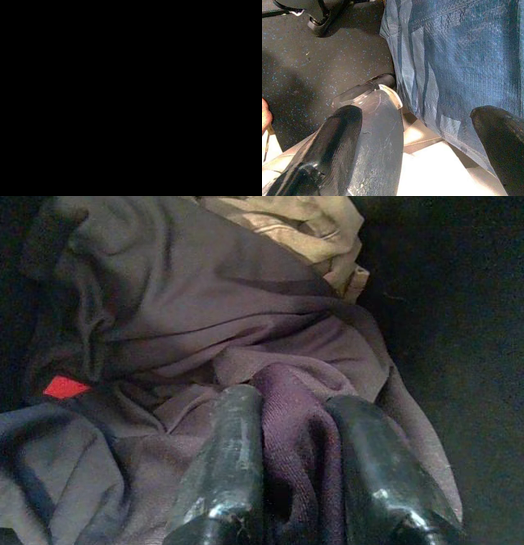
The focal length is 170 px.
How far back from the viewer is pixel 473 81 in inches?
6.73

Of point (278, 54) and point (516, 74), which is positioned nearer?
point (516, 74)

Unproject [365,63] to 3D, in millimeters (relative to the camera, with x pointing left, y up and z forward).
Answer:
(96, 121, 589)

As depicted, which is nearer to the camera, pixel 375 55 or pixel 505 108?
pixel 505 108

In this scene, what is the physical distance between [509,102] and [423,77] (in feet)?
0.497

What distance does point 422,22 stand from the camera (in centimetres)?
22.1

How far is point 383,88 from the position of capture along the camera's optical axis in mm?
268

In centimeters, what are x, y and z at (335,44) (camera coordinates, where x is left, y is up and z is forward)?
(19.4, 18.0, 57.0)

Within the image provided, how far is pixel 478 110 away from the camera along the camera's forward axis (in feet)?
0.320

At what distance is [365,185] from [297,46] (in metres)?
0.601

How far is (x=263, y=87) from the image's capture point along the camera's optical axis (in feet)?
1.933

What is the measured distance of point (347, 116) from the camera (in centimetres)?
8.0

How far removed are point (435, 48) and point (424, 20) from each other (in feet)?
0.133

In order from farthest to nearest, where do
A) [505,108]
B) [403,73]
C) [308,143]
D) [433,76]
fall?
[403,73], [433,76], [505,108], [308,143]

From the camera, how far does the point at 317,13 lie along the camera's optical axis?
470mm

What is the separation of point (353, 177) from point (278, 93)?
24.93 inches

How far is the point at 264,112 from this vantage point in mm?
569

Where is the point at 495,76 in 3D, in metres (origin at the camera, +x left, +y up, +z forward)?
(-0.089, 0.019, 0.147)

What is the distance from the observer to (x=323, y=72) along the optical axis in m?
0.587

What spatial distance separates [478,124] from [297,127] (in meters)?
0.660

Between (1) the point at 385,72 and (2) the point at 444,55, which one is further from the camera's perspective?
(1) the point at 385,72

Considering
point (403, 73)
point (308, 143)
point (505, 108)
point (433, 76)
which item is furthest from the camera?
point (403, 73)
